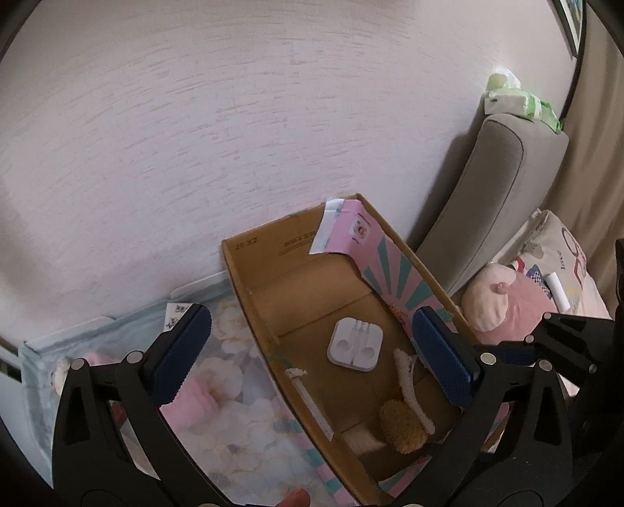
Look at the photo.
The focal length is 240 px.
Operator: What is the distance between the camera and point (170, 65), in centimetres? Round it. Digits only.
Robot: 11
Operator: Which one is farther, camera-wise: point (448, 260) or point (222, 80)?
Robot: point (448, 260)
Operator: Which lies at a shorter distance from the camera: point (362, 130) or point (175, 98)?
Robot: point (175, 98)
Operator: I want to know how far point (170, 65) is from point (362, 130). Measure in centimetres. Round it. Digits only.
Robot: 20
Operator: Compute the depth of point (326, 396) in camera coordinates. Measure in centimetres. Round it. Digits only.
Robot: 23
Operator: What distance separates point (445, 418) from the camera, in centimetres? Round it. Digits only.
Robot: 20
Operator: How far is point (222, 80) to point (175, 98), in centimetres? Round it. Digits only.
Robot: 4
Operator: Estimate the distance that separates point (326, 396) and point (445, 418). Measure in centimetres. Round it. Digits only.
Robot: 16
